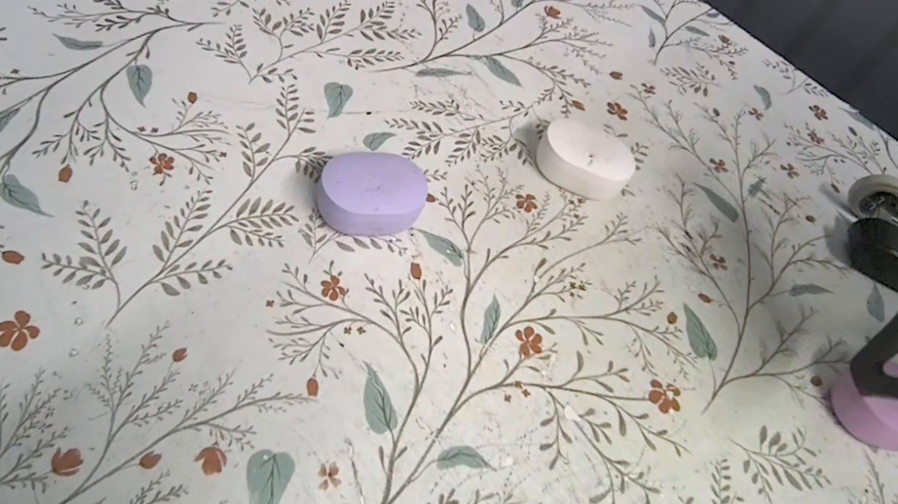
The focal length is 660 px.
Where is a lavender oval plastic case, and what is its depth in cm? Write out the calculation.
Pixel: (372, 189)
Edge pixels: (318, 194), (427, 194)
Apparent span = 427 - 318 = 109 px
True span: about 5.9 cm
Depth = focal length * true span / apparent span = 660 * 5.9 / 109 = 35.7 cm
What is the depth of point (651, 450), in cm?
32.6
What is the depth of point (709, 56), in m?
0.55
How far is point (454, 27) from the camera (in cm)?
49.5
